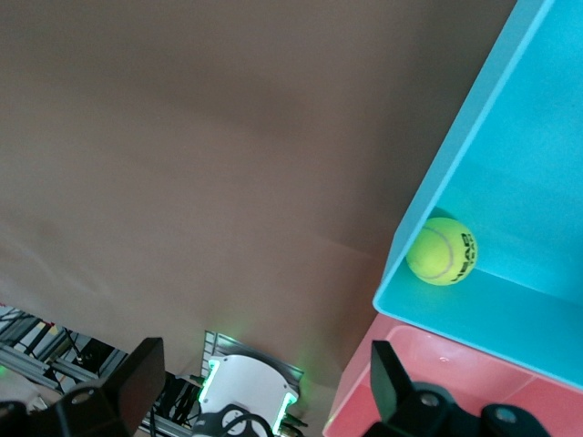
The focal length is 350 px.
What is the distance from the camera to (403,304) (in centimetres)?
33.7

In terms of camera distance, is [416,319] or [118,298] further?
[118,298]

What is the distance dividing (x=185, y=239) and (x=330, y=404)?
1.421ft

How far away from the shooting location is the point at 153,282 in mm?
600

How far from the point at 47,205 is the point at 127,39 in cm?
34.4

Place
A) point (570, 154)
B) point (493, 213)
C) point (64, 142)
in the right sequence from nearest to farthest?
point (570, 154), point (493, 213), point (64, 142)

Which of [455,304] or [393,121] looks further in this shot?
[455,304]

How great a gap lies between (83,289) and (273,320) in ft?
1.337

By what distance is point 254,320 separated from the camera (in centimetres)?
57.8

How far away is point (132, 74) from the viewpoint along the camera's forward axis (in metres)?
0.368

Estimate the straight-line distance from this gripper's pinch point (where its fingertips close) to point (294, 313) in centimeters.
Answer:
38.0

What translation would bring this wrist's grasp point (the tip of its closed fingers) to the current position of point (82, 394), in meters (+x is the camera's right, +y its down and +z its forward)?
(-0.053, -0.007, -0.059)

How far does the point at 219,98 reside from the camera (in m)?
0.356

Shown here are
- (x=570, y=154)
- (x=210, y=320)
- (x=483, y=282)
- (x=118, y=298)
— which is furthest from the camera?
(x=118, y=298)

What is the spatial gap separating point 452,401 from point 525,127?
10.59 inches

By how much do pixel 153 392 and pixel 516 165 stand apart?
327 mm

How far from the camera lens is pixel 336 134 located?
1.121ft

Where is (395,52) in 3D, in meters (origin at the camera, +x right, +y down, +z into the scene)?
(0.083, -0.136, 0.284)

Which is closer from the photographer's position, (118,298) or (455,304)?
(455,304)

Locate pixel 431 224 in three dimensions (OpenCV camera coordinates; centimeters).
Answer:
(13.2, 0.4, 33.7)

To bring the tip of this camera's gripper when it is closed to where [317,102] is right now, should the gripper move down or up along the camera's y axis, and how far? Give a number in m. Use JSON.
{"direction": "up", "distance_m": 0.169}

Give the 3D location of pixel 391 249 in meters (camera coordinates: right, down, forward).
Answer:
(0.098, 0.030, 0.356)

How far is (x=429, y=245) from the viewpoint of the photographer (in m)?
0.327

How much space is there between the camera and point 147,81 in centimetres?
36.9

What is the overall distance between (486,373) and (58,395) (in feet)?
4.653

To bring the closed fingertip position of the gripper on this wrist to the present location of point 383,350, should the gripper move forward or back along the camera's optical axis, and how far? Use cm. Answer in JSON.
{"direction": "back", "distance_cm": 2.9}

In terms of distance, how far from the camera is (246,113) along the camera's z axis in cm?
35.7
